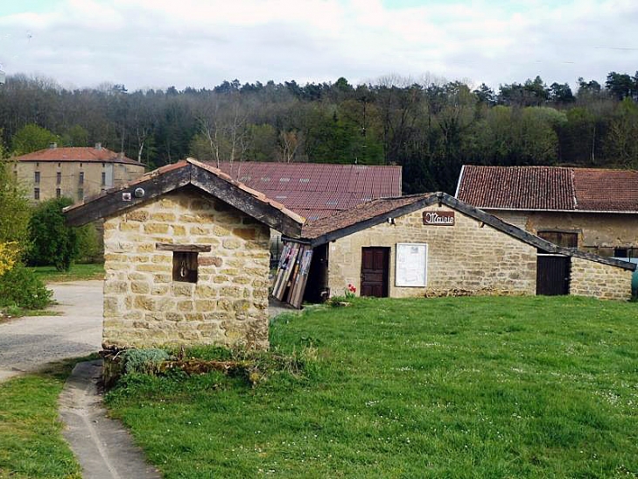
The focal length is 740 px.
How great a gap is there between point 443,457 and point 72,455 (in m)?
3.46

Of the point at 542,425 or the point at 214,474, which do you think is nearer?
the point at 214,474

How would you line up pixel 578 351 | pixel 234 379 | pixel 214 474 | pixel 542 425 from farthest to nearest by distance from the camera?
1. pixel 578 351
2. pixel 234 379
3. pixel 542 425
4. pixel 214 474

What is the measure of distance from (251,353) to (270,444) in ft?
9.97

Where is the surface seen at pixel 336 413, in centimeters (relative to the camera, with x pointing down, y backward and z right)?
(187, -795, 19)

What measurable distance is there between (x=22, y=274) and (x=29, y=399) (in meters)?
14.4

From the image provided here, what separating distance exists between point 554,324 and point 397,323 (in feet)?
10.2

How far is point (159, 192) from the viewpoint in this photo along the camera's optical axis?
32.9 feet

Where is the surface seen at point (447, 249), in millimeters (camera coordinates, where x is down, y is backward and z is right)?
(299, -22956, 3994)

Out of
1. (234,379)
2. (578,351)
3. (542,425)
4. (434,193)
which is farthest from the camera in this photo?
(434,193)

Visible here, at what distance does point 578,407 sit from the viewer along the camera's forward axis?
7.97 metres

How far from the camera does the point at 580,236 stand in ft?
116

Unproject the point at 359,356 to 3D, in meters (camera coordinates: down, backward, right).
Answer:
(1.75, -11.02, 0.60)

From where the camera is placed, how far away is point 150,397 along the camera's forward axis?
903cm

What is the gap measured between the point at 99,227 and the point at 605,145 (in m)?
46.4

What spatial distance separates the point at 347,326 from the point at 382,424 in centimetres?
727

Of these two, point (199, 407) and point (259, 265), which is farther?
point (259, 265)

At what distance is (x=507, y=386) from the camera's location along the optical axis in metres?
8.92

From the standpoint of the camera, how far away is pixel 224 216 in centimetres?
1028

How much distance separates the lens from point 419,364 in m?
10.5

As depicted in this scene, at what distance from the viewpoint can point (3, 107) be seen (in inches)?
2967

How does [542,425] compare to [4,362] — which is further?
[4,362]

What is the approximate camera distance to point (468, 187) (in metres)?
39.5
